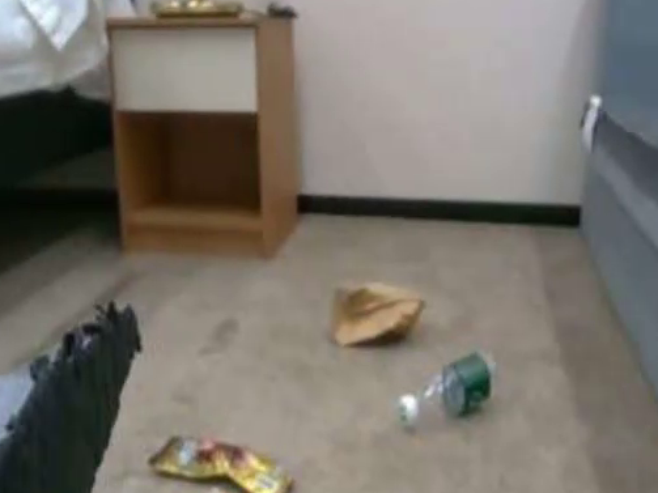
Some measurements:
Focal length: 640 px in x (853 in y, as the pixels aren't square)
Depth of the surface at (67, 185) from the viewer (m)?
2.086

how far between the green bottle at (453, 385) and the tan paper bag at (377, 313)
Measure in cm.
27.5

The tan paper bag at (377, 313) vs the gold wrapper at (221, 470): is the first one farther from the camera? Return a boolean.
true

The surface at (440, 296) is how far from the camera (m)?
1.392

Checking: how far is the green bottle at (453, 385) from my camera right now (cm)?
94.4

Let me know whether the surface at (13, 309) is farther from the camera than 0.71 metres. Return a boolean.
true

